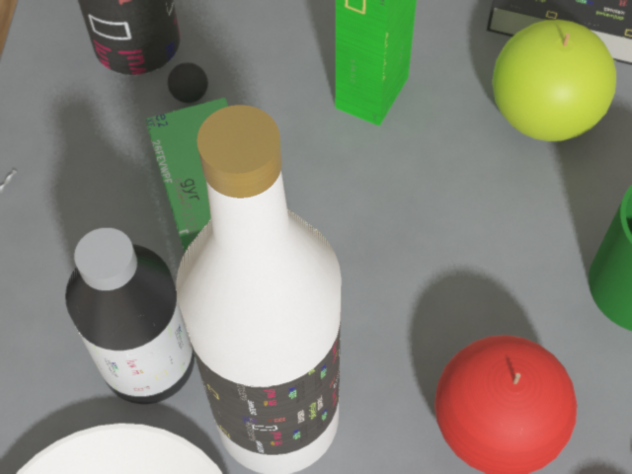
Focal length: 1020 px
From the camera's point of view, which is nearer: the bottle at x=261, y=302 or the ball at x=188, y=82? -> The nearer one is the bottle.
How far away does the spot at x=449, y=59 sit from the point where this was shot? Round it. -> 76 cm, roughly.
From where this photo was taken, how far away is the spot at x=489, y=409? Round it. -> About 56 cm from the camera.
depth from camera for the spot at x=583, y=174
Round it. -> Close to 71 cm.
